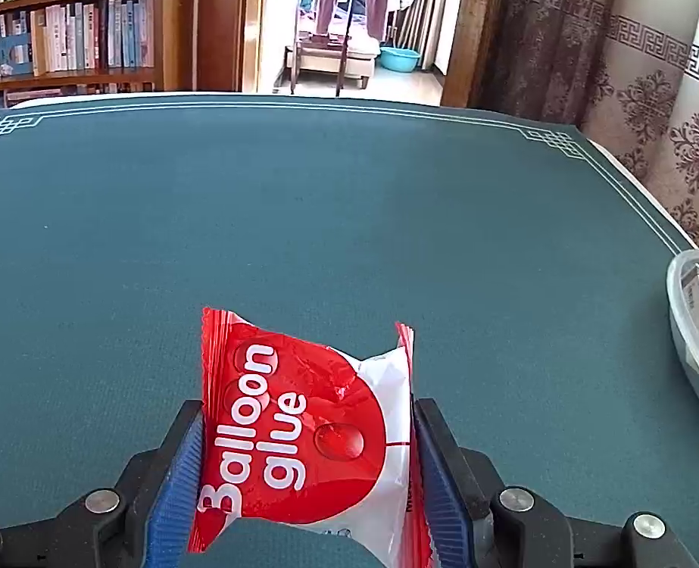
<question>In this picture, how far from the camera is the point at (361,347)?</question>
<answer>237 millimetres.</answer>
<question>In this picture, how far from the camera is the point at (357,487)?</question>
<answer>98 millimetres.</answer>
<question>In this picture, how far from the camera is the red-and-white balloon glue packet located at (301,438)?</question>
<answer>103 millimetres.</answer>
